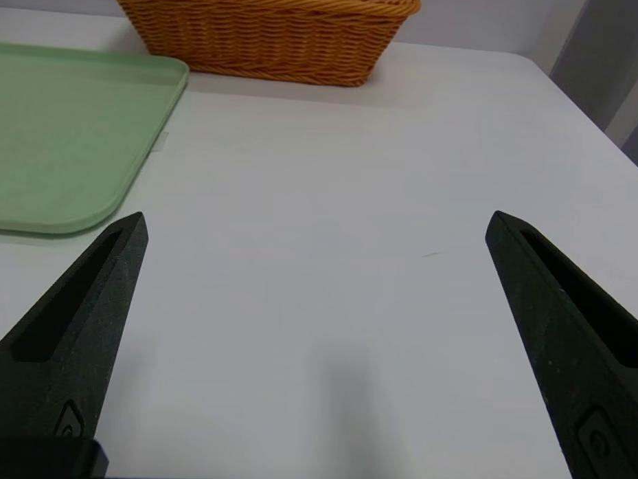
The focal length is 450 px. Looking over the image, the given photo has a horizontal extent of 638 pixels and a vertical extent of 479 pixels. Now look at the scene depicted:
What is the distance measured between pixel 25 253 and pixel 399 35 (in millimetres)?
520

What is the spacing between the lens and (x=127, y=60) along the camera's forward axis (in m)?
0.44

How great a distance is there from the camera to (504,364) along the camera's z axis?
230 millimetres

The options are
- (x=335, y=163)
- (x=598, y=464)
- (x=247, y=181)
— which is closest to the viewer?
(x=598, y=464)

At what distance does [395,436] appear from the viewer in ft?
0.64

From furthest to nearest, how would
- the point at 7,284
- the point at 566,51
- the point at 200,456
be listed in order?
the point at 566,51
the point at 7,284
the point at 200,456

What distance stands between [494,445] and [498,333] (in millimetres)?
64

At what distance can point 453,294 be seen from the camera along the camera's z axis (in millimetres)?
262

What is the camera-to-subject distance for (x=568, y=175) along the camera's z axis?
1.252 ft

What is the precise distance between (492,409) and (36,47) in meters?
0.51

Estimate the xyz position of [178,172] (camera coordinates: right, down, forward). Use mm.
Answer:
(-103, -49, 318)

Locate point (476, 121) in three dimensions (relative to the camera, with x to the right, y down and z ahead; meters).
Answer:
(0.148, -0.112, 0.440)

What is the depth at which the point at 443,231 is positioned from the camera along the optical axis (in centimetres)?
30.4

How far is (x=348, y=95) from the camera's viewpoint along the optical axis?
0.45 metres

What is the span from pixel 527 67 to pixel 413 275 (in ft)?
1.41

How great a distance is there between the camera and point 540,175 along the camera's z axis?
0.38m

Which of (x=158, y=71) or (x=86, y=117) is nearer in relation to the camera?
(x=86, y=117)

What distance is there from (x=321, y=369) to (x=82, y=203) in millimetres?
189

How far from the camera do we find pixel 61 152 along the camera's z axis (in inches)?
12.41

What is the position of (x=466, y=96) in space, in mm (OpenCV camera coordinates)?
(153, -150, 484)

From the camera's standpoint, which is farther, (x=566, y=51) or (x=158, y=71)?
(x=566, y=51)

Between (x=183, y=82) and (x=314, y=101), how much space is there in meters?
0.12
